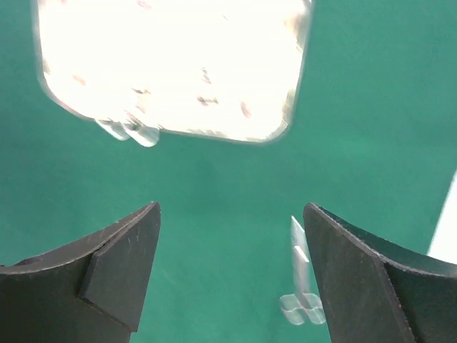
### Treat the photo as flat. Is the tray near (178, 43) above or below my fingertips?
above

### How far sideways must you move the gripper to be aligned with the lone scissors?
right: 3.2 in

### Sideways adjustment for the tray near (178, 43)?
left: 2.1 in

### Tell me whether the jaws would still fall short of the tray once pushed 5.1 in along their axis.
yes

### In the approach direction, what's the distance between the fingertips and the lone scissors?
approx. 1.5 in

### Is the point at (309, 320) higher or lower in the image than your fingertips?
lower

